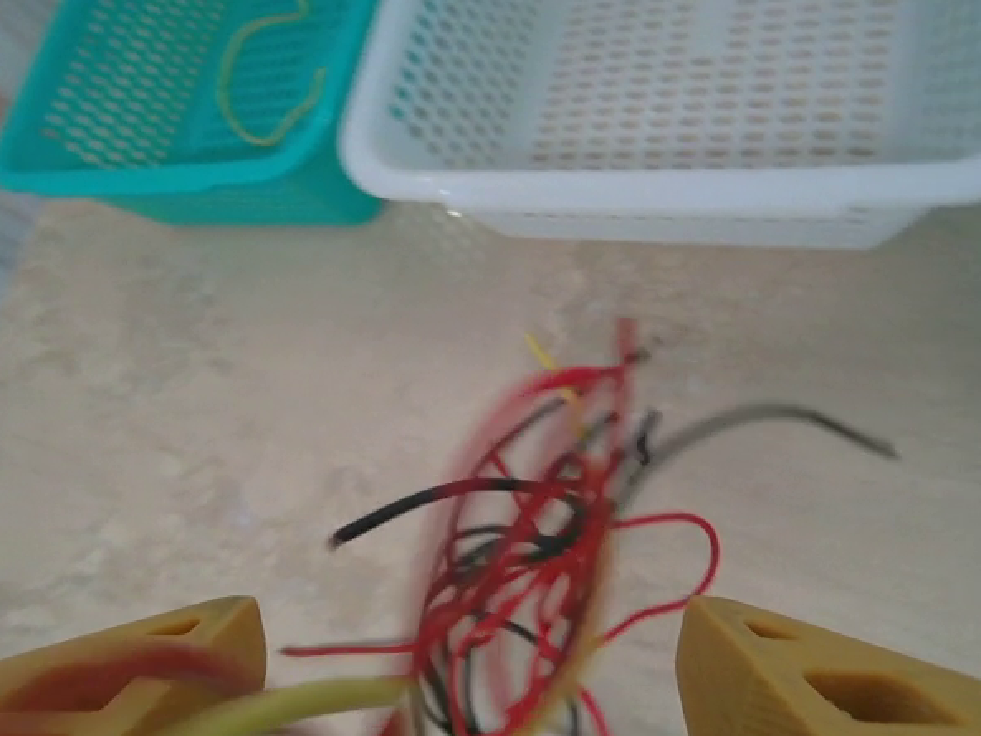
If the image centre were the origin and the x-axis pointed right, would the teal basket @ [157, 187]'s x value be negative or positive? Negative.
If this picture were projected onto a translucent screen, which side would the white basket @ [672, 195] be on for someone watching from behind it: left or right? Left.
